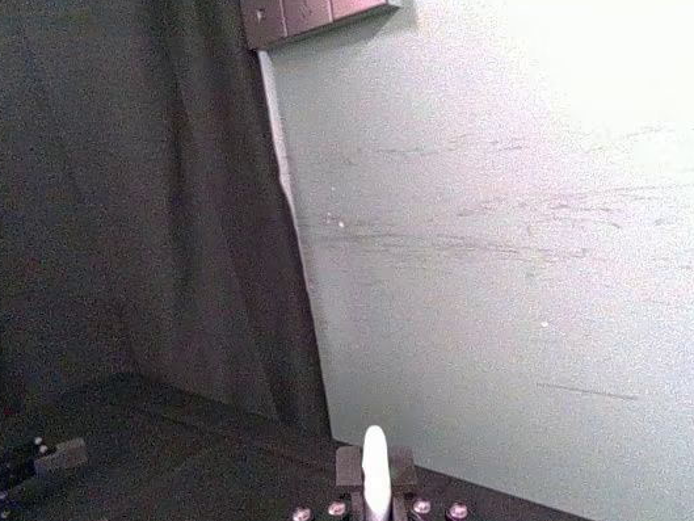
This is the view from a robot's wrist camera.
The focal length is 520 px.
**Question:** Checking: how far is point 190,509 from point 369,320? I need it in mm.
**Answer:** 467

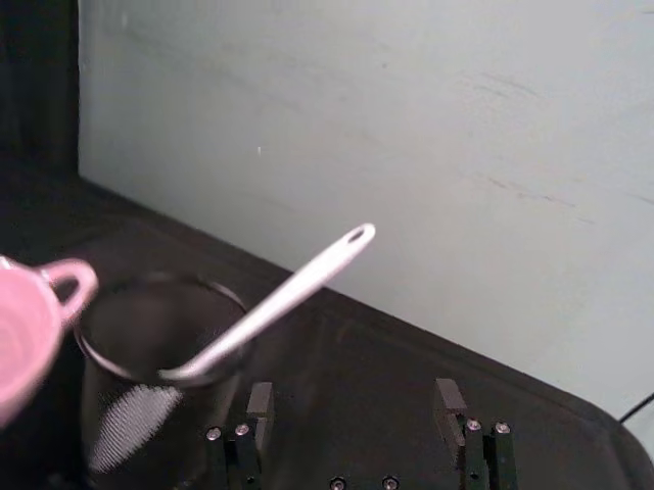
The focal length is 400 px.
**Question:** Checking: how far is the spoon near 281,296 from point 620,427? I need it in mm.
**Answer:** 417

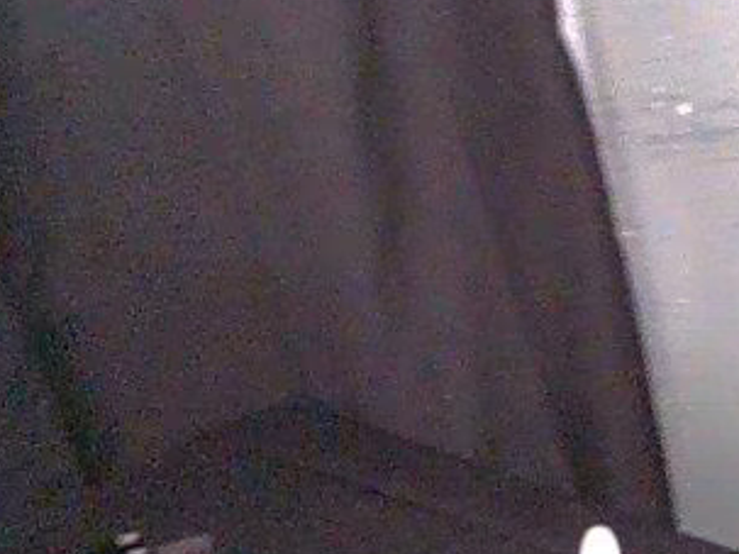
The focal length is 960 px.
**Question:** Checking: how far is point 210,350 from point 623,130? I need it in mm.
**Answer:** 407

